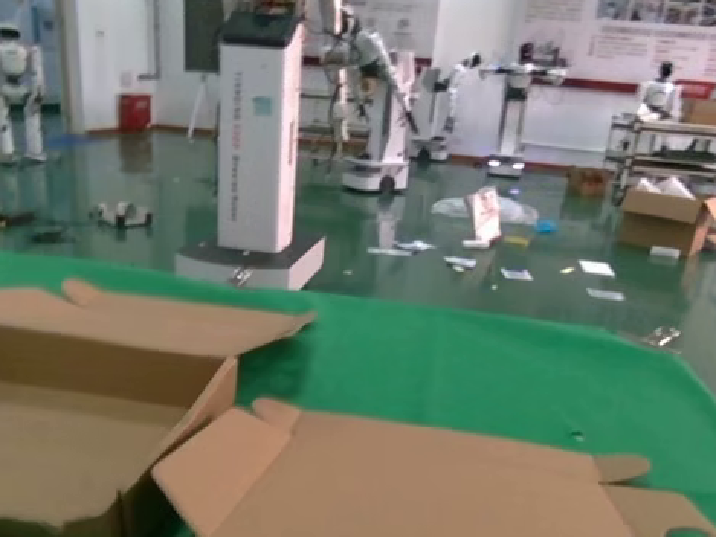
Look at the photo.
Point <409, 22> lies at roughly 6.7 meters from the camera.
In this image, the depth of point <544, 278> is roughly 3.6 meters.
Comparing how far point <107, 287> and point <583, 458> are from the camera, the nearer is point <583, 458>.
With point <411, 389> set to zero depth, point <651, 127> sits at 5.3 meters.
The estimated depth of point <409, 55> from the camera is 5.4 meters.
